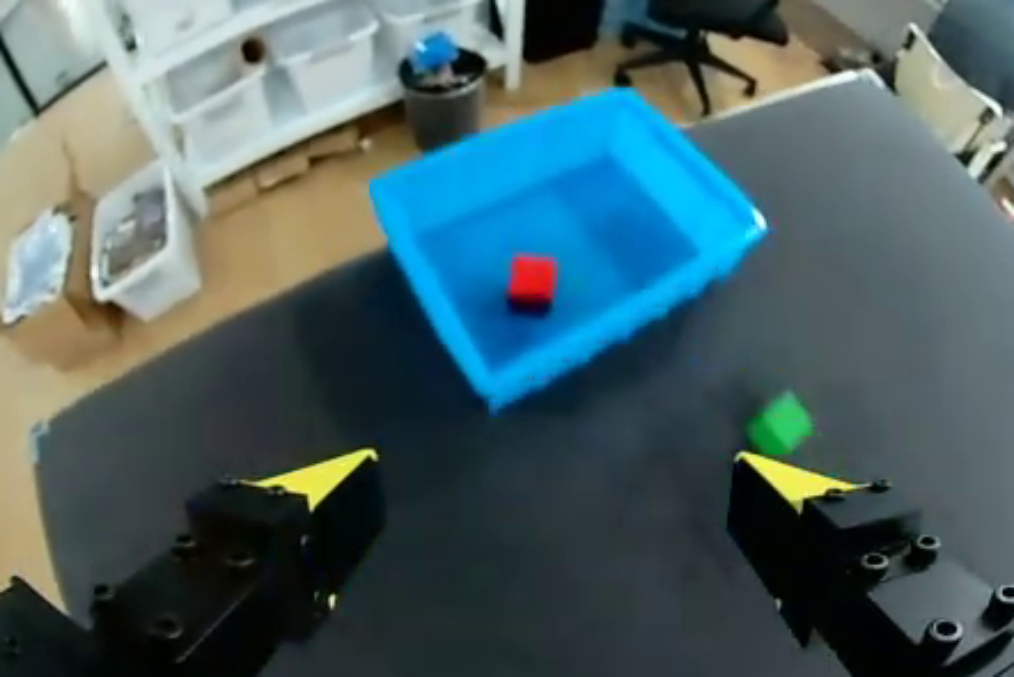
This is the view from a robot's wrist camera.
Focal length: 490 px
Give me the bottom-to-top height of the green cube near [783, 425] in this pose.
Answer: The green cube near [783, 425] stands 0.029 metres high.
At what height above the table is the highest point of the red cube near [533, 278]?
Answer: Measured up from the table, the highest point of the red cube near [533, 278] is at 0.036 metres.
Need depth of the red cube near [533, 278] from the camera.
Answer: In this image, the depth of the red cube near [533, 278] is roughly 0.322 metres.
